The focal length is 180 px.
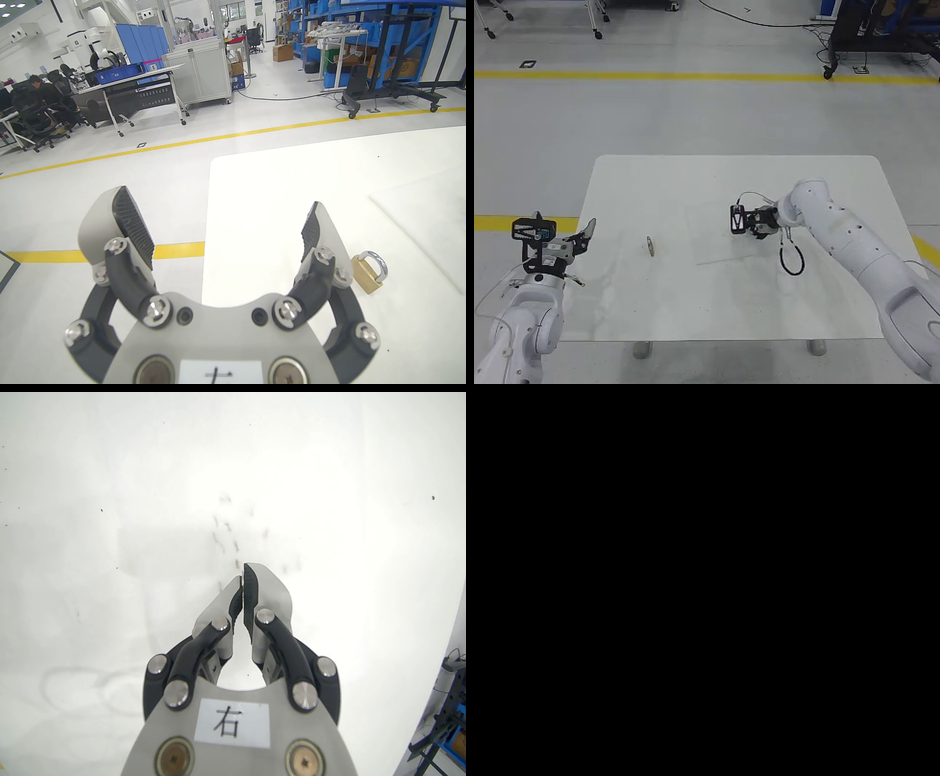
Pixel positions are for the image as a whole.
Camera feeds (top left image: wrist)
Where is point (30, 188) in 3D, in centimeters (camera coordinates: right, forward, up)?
(-269.1, 207.9, 5.4)

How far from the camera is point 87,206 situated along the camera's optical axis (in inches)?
64.83

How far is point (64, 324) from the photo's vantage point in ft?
2.97

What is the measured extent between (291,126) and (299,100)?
2.875 feet

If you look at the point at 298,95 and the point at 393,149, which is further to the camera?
the point at 298,95

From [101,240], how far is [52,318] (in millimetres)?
1535

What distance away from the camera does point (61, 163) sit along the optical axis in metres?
2.44

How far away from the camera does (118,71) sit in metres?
2.25

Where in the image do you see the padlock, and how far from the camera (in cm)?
[369,273], 23.1 cm

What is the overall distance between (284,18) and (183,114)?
17.713ft

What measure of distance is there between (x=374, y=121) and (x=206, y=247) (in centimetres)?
250.0

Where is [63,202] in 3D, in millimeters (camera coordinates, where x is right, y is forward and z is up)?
(-1802, 1747, -109)

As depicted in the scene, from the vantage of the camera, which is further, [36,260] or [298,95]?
[298,95]

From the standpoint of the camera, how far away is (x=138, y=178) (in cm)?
183.5

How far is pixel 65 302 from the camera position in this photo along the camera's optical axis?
995 mm

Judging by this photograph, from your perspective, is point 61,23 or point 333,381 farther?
point 61,23

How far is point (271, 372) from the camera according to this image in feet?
0.16

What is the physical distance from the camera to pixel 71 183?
1.98 m
